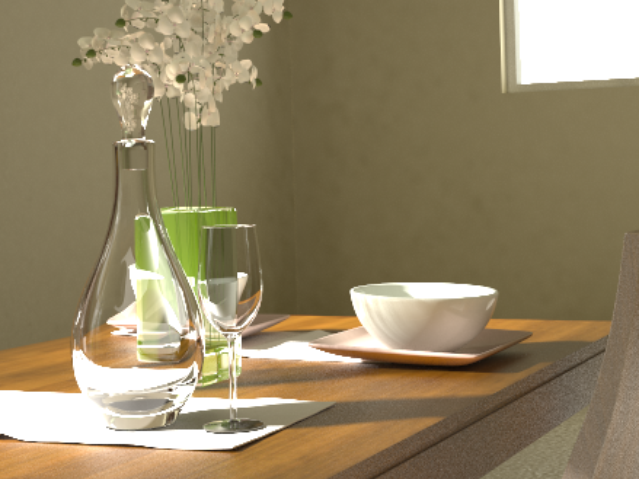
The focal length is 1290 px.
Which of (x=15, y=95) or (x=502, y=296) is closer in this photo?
(x=15, y=95)

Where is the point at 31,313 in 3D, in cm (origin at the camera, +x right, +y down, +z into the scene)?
(-126, 32, 580)

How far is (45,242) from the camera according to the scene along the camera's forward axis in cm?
588

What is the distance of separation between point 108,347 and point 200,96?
486 mm

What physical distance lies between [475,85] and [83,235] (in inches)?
99.7

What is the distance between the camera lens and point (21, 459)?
142 centimetres

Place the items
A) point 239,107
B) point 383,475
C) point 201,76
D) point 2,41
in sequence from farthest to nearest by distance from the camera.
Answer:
point 239,107
point 2,41
point 201,76
point 383,475

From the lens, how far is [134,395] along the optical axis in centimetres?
150

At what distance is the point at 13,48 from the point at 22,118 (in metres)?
0.31

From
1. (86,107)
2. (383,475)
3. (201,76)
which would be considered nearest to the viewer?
(383,475)

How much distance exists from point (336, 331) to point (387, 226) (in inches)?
208

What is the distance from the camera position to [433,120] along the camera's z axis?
24.8 ft

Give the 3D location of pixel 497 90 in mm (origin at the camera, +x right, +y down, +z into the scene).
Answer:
(1023, -855, 7357)

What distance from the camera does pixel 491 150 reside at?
7.39 m

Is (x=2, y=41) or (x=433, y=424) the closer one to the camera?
(x=433, y=424)

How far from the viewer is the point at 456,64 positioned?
7.46 m

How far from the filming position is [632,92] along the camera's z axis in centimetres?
700

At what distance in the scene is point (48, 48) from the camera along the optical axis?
5.89 m

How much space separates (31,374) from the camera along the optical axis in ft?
6.70

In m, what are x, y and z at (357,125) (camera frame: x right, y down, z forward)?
(0.23, -0.69, 7.77)

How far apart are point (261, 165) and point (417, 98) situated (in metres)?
1.00

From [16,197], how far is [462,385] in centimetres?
422

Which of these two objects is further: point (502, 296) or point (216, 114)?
point (502, 296)
